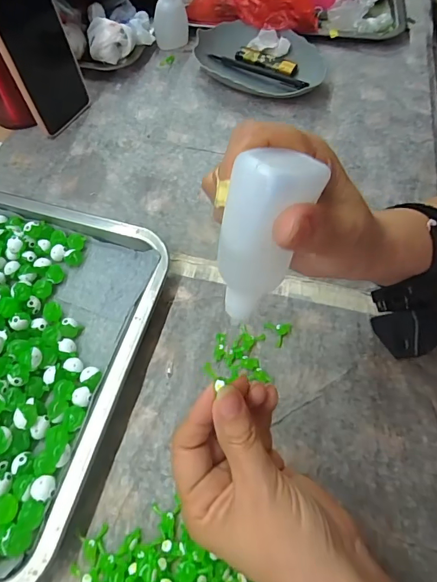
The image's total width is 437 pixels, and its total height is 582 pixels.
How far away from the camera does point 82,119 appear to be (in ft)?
1.493

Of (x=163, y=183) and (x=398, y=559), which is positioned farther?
(x=163, y=183)

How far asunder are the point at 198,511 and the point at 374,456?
0.456 ft

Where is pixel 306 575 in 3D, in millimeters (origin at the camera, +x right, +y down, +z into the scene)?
(38, 124, 218)

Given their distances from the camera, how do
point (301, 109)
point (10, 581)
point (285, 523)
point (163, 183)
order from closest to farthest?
point (285, 523) → point (10, 581) → point (163, 183) → point (301, 109)

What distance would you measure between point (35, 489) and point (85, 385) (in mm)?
67

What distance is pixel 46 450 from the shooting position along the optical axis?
0.959 feet

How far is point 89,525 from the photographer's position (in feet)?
0.954

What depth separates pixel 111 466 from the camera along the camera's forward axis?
0.999ft

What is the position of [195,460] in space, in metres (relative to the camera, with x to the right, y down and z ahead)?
(-0.013, 0.086, 0.239)

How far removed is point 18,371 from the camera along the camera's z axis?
30.3 cm

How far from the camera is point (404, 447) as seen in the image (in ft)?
1.037

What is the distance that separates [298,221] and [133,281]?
0.231 m

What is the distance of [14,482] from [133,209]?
0.776ft

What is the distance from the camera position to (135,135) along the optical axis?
1.454 ft

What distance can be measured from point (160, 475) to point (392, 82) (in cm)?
48.3

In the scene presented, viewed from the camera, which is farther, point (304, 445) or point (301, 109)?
point (301, 109)

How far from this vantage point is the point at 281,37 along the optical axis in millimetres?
482

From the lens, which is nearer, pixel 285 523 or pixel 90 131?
pixel 285 523

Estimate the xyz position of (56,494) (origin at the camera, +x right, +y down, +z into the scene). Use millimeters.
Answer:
(-104, 124, 282)

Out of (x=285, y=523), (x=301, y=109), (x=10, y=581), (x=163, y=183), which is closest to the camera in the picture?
(x=285, y=523)

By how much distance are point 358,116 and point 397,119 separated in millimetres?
42

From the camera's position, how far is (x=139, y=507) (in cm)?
29.6
